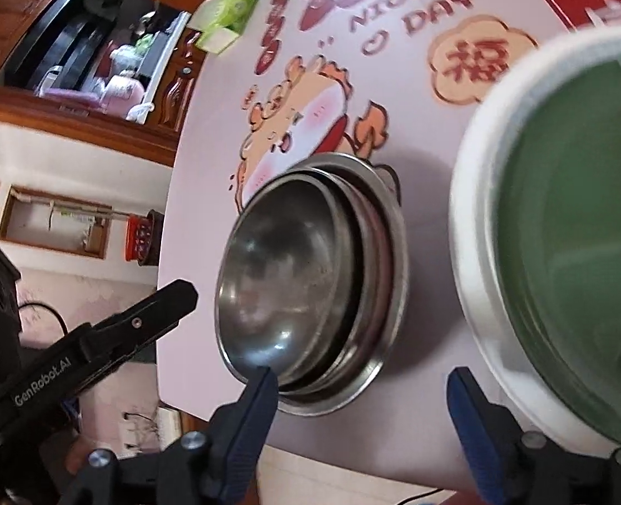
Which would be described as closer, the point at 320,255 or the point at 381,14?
the point at 320,255

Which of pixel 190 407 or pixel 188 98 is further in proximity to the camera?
pixel 188 98

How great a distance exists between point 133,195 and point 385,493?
1753 millimetres

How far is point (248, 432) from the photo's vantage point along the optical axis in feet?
0.277

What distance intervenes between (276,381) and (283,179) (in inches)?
4.54

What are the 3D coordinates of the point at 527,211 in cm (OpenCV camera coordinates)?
(9.4, -2.0, 12.6)

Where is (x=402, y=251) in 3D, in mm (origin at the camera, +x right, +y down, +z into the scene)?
(40, -1, 143)

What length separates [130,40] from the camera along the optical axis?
1616 mm

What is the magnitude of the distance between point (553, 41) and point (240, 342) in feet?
0.829

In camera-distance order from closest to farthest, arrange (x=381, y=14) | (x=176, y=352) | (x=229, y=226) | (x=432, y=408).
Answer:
(x=432, y=408) < (x=381, y=14) < (x=229, y=226) < (x=176, y=352)

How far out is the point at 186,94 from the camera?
4.877 ft

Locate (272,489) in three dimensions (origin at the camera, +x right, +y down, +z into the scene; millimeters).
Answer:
(-216, 1066, 1279)

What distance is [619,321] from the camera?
0.315 feet

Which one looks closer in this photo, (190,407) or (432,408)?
(432,408)

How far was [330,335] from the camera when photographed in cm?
14.1

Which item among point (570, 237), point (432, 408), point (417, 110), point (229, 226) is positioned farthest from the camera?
point (229, 226)

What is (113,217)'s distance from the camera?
1498mm

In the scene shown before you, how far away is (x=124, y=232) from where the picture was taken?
1518 mm

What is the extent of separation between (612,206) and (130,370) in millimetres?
1850

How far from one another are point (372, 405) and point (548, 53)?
237mm

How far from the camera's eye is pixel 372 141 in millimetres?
240

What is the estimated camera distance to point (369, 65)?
0.860ft

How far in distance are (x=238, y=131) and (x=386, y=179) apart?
0.275m
